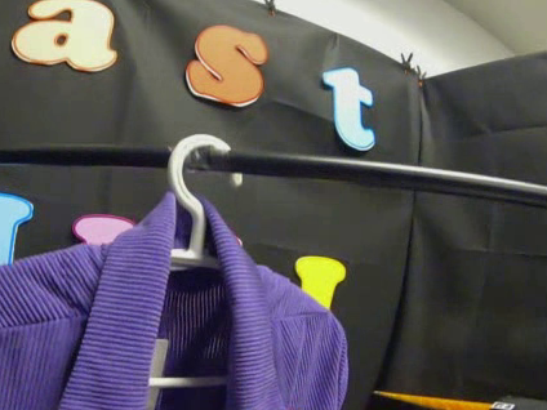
depth at the surface at (205, 377): 26.3 cm
closer to viewer the surface at (136, 298) vs the surface at (405, 129): the surface at (136, 298)
camera-to-surface at (387, 78) distance: 119.4 cm
the surface at (252, 215) vs the surface at (151, 307) farther: the surface at (252, 215)
the surface at (253, 181) distance from lens: 89.9 cm
